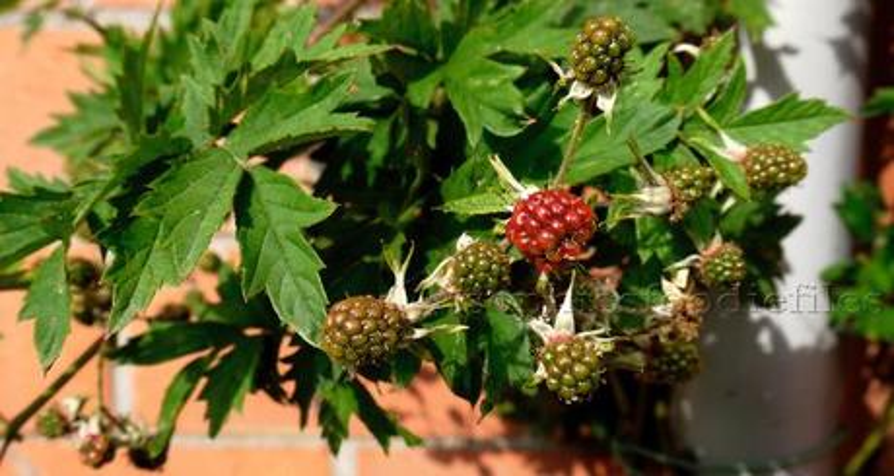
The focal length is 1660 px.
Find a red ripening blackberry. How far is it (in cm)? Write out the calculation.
Pixel: (364, 331)
Edges: (323, 339), (411, 323)
Apparent size = √((411 − 323)² + (339 − 323)²) = 89 px
True size ≈ 2.1 cm
Distance = focal length × true size / apparent size = 1660 × 2.1 / 89 = 39.2 cm
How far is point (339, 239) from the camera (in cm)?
44.6
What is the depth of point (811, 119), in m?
0.46
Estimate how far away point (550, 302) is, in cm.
40.7
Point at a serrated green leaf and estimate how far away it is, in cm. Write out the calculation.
Pixel: (170, 230)
Edges: (109, 325), (226, 152)
Apparent size = √((226 − 109)² + (325 − 152)²) = 209 px
True size ≈ 5.2 cm
Distance = focal length × true size / apparent size = 1660 × 5.2 / 209 = 41.3 cm
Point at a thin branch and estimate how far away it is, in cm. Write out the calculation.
Pixel: (572, 144)
Edges: (556, 187), (587, 102)
Apparent size = √((587 − 556)² + (187 − 102)²) = 90 px
True size ≈ 2.2 cm
Distance = focal length × true size / apparent size = 1660 × 2.2 / 90 = 40.6 cm
